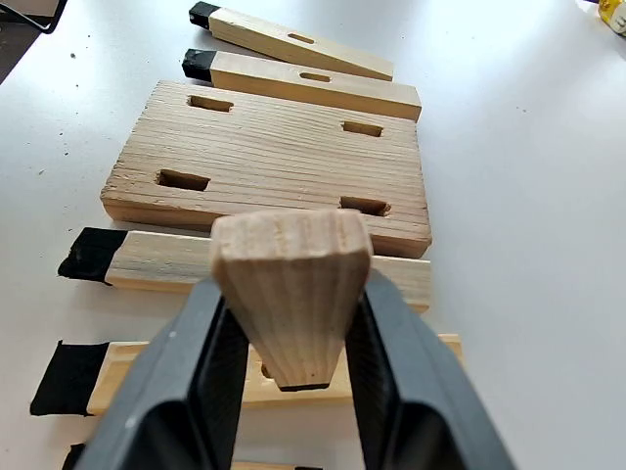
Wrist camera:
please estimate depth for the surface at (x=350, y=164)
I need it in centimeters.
It's 22.9 centimeters away.
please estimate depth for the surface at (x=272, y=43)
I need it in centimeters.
It's 31.6 centimeters away.
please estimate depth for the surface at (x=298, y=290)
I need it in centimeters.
It's 6.5 centimeters away.
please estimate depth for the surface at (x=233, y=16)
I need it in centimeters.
It's 32.3 centimeters away.
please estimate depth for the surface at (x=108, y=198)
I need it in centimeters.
It's 18.2 centimeters away.
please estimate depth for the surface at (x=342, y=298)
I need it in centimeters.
It's 6.7 centimeters away.
